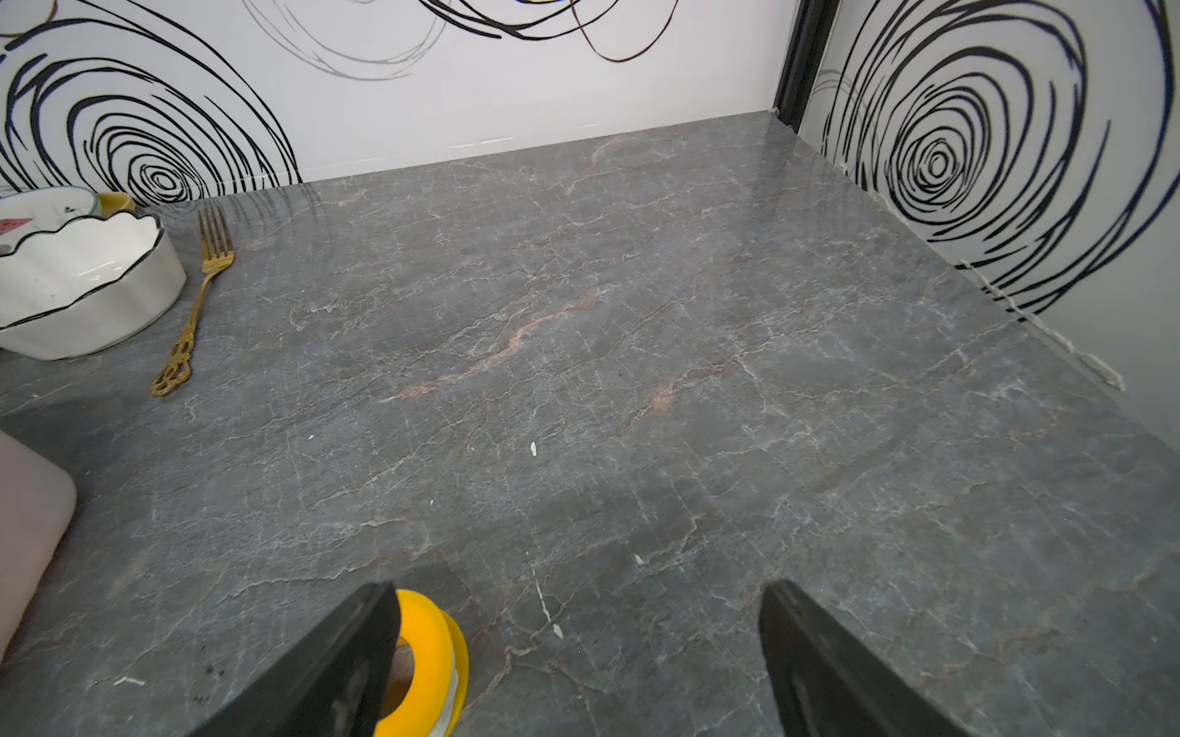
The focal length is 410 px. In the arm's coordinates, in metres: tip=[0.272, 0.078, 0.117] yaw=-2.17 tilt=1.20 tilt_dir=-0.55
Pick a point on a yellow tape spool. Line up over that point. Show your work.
Yellow tape spool: pixel (432, 635)
Where the gripper would land: (610, 676)
Error right in the image ≈ -0.071 m
Error up in the image ≈ 0.010 m
Image right, in the arm's axes = (cos(yaw), sin(yaw)) = (cos(-2.17), sin(-2.17)) = (-0.564, -0.826)
Image up, in the arm's axes = (-sin(yaw), cos(yaw)) = (0.826, -0.564)
Move = error right × image right + error up × image up = -0.071 × (-0.564, -0.826) + 0.010 × (0.826, -0.564) = (0.048, 0.053) m
New position = tip + move = (0.272, 0.078) + (0.048, 0.053) = (0.320, 0.131) m
Distance to move = √(0.048² + 0.053²) = 0.072 m
Lined up before moving (within 0.02 m)? 0.072 ≥ 0.02, so no
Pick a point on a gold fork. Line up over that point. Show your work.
Gold fork: pixel (178, 362)
Where the gripper would land: (610, 676)
Error right in the image ≈ -0.314 m
Error up in the image ≈ 0.181 m
Image right, in the arm's axes = (cos(yaw), sin(yaw)) = (cos(-2.17), sin(-2.17)) = (-0.564, -0.826)
Image up, in the arm's axes = (-sin(yaw), cos(yaw)) = (0.826, -0.564)
Move = error right × image right + error up × image up = -0.314 × (-0.564, -0.826) + 0.181 × (0.826, -0.564) = (0.327, 0.157) m
New position = tip + move = (0.272, 0.078) + (0.327, 0.157) = (0.599, 0.235) m
Distance to move = √(0.327² + 0.157²) = 0.363 m
Lined up before moving (within 0.02 m)? 0.363 ≥ 0.02, so no
